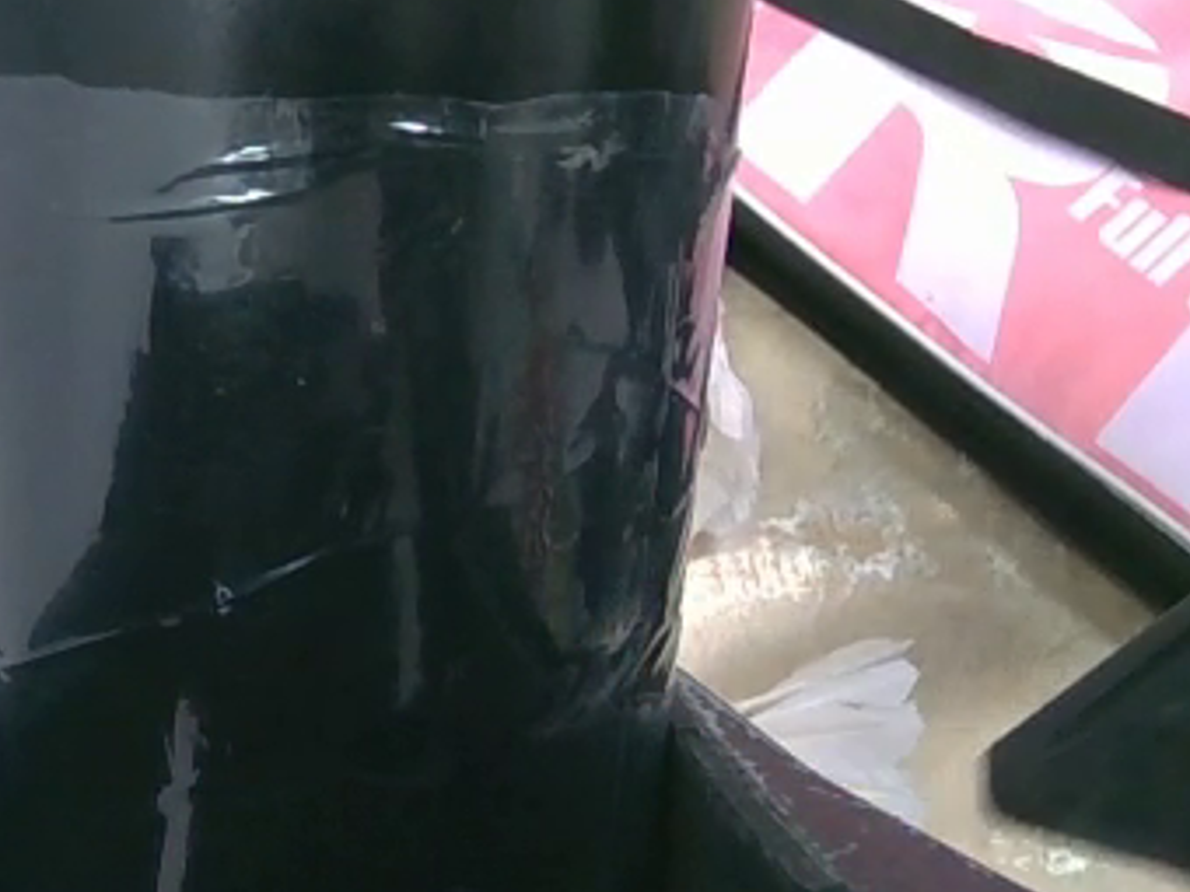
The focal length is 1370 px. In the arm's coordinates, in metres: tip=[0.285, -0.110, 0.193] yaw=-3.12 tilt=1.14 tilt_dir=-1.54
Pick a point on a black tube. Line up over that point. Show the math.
Black tube: at (327, 106)
Going straight down, the gripper lands at: (318, 684)
Gap right in the picture ~ 0.006 m
Gap up in the picture ~ 0.024 m
Picture right, in the arm's axes = (cos(yaw), sin(yaw)) = (cos(-3.12), sin(-3.12)) = (-1.000, -0.022)
Picture up, in the arm's axes = (-sin(yaw), cos(yaw)) = (0.022, -1.000)
Move = gap right * picture right + gap up * picture up = 0.006 * (-1.000, -0.022) + 0.024 * (0.022, -1.000) = (-0.005, -0.024) m
New position = tip + move = (0.285, -0.110) + (-0.005, -0.024) = (0.280, -0.134) m
Distance to move = sqrt((-0.005)**2 + (-0.024)**2) = 0.025 m
Already lined up (within 0.02 m)? 0.025 >= 0.02, so no
